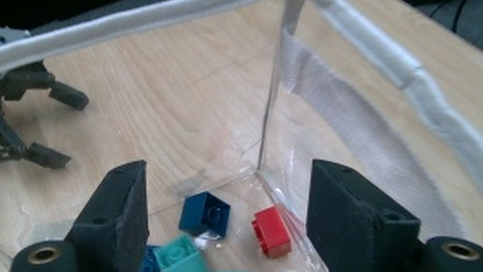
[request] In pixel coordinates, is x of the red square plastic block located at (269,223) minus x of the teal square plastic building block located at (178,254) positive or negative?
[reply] Positive.
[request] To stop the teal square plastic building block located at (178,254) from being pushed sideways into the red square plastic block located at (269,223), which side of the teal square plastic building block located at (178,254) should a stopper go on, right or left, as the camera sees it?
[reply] Right.
